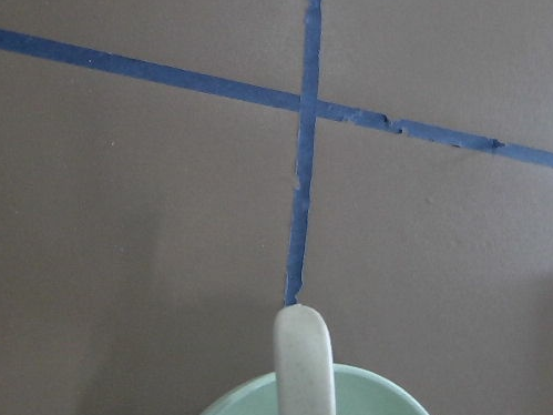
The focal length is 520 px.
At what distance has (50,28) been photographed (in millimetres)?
245

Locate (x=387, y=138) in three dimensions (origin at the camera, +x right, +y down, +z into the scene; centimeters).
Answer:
(6.4, -4.0, 29.8)

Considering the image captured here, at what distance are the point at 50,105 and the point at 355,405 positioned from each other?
0.20m

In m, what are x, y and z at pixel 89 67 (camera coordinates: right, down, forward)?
(-0.090, -0.067, 0.248)

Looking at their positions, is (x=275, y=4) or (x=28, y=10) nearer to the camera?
(x=28, y=10)

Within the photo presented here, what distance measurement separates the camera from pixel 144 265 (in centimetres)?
24.2

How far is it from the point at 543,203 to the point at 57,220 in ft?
0.94

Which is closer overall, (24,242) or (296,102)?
(24,242)

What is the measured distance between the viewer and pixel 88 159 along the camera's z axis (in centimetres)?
24.1

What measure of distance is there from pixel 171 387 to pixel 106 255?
2.67 inches

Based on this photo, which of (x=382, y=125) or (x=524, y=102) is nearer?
(x=382, y=125)

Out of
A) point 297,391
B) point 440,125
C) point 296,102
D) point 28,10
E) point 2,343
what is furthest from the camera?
point 440,125

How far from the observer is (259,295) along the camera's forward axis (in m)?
0.26

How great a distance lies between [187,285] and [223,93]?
3.93 inches

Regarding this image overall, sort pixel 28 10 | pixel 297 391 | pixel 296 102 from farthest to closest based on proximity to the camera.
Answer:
pixel 296 102, pixel 28 10, pixel 297 391

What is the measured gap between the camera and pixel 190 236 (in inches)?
9.89

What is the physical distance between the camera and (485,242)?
31.0 cm

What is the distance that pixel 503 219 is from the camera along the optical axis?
0.32m

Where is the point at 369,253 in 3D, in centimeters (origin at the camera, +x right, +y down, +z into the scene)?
(5.1, 2.5, 28.3)

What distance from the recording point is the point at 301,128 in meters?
0.28

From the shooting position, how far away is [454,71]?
12.65 inches

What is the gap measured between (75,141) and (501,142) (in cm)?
24.9

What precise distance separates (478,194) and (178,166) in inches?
7.12
